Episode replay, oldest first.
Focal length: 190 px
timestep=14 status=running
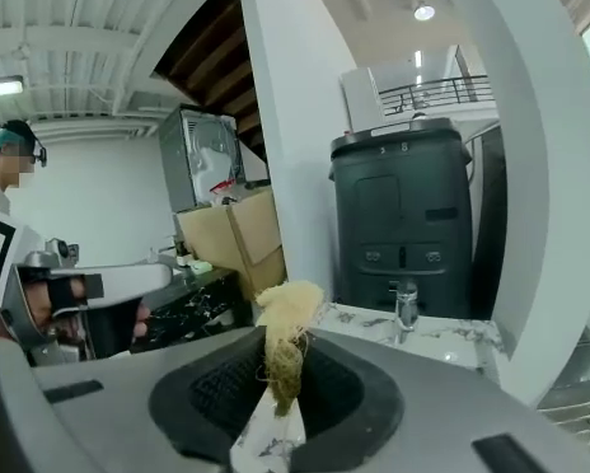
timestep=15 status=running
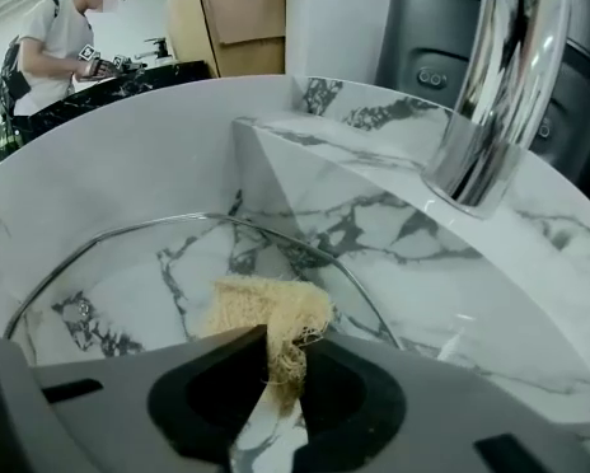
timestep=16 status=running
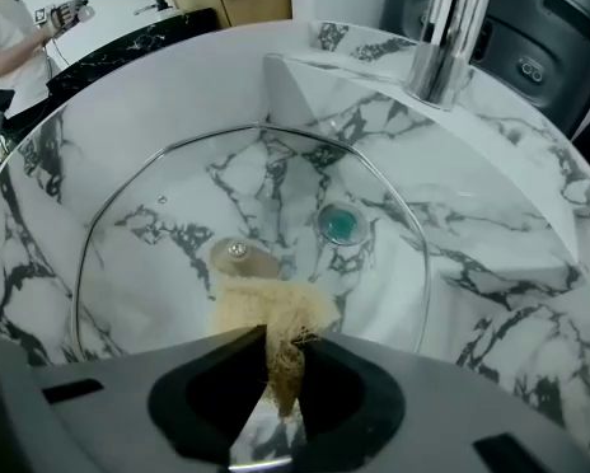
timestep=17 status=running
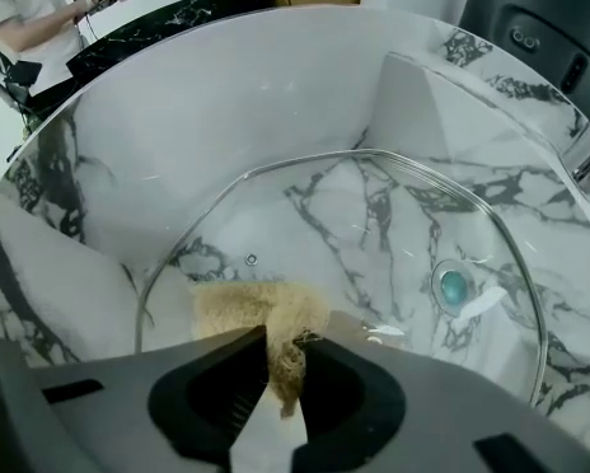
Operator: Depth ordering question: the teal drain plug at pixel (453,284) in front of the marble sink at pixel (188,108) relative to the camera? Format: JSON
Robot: {"value": false}
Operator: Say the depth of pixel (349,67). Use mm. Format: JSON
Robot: {"value_mm": 130}
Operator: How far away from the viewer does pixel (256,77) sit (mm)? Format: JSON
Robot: {"value_mm": 102}
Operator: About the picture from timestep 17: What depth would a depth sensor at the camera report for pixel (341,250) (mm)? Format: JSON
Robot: {"value_mm": 186}
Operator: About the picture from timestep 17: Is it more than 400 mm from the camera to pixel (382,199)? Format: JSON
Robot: {"value": false}
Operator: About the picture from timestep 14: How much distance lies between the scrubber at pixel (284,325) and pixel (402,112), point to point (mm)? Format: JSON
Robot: {"value_mm": 6367}
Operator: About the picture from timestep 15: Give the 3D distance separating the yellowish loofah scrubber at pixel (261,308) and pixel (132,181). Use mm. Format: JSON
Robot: {"value_mm": 163}
